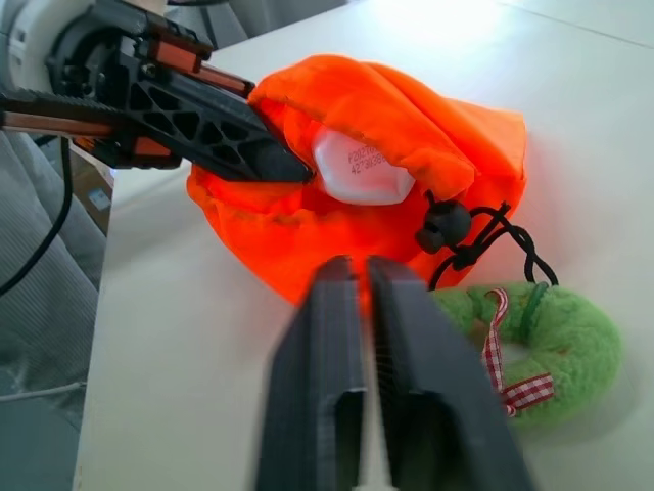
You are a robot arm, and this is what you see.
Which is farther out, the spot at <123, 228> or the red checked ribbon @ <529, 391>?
spot at <123, 228>
